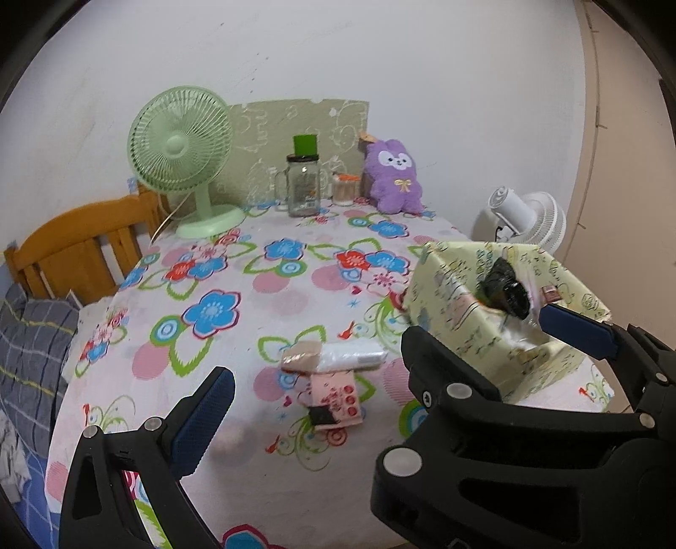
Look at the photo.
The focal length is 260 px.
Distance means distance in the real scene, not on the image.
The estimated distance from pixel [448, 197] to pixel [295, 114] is five hundred forty-five millimetres.
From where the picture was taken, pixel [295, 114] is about five hundred thirty-three millimetres away.
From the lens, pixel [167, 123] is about two hundred ninety-eight millimetres away.
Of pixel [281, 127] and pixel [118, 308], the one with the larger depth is pixel [281, 127].
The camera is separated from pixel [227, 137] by three hundred seventy-eight millimetres.
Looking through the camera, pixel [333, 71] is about four hundred seventy-five millimetres away.
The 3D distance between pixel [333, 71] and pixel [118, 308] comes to seven hundred millimetres.
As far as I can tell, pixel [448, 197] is seven hundred sixty-six millimetres from the camera.
